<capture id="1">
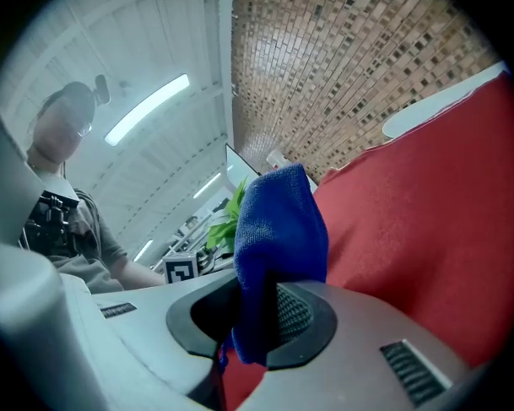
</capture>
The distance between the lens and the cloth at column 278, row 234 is 0.3 ft.
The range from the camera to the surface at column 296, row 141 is 5.9 ft.
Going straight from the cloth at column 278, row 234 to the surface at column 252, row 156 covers 11.4 ft.
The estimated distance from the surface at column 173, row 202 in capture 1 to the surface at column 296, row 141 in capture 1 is 15.0 ft.
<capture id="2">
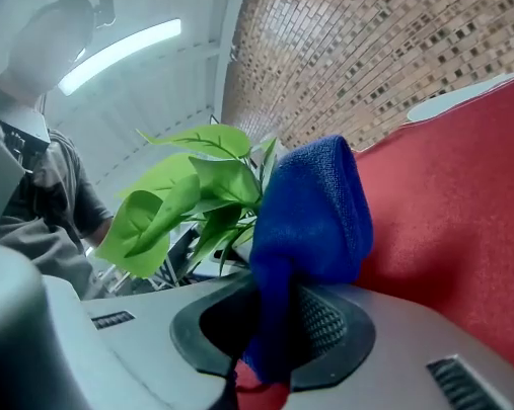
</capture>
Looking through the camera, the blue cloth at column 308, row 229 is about 0.3 ft away.
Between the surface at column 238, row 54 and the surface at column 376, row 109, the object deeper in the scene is the surface at column 238, row 54.
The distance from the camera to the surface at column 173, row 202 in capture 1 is 14.1 ft.
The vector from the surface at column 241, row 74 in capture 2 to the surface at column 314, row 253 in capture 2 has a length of 8.6 ft.
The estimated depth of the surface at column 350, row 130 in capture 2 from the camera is 4.1 ft.
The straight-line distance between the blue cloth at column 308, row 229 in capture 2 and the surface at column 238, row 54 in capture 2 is 8.4 ft.
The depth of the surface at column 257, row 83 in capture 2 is 5.7 ft.
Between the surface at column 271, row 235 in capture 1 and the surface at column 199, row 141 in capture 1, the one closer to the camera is the surface at column 271, row 235 in capture 1.
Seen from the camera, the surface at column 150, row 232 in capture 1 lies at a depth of 13.5 ft.
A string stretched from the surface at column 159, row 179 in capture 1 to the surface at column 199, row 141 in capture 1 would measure 4.9 ft.
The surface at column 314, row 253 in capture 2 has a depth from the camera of 0.3 ft.
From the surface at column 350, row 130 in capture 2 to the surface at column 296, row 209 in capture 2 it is 5.3 ft.
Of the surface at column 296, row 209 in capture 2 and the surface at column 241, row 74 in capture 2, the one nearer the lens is the surface at column 296, row 209 in capture 2.
